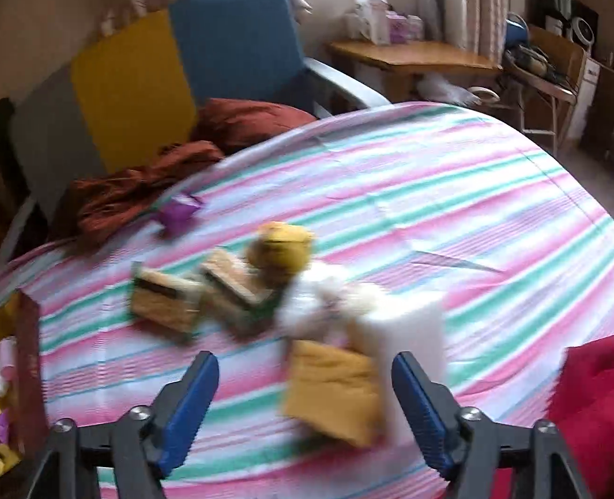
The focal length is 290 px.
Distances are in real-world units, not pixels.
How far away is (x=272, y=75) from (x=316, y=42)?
422mm

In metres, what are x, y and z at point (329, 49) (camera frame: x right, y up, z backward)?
(0.095, 0.855, -1.010)

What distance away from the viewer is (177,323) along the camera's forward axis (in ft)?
0.84

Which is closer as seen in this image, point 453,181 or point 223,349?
point 223,349

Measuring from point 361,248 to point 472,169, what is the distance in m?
0.24

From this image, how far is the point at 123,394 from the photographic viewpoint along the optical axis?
0.22 meters

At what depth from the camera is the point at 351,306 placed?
0.21m

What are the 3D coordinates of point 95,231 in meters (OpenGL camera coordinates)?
(-0.316, 0.035, -0.349)

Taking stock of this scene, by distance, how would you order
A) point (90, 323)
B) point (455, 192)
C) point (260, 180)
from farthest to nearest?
point (260, 180), point (455, 192), point (90, 323)

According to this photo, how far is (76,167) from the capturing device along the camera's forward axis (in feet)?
2.51

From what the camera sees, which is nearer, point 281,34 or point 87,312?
point 87,312

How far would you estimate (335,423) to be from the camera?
0.16m

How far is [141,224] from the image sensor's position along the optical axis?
1.278 feet

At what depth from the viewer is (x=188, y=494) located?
0.16 metres

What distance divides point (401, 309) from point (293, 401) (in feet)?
0.31

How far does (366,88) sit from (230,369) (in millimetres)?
684

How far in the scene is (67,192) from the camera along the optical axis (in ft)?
1.32

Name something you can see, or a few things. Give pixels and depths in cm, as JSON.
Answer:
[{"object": "yellow sponge", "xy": [335, 390], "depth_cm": 17.6}, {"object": "white block", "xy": [410, 327], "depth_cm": 15.7}]
